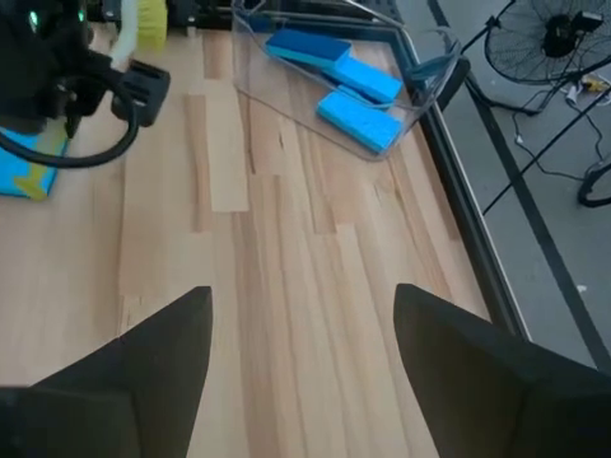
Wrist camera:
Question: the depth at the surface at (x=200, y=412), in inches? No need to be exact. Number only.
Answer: 14

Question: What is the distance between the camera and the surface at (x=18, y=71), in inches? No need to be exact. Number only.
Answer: 9

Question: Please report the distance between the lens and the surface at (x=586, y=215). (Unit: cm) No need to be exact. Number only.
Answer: 180

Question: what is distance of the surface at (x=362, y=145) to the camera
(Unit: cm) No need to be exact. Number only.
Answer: 54

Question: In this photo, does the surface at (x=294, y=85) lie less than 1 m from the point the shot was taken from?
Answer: yes

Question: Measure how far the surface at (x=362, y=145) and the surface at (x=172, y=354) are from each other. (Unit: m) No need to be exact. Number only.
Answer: 0.50

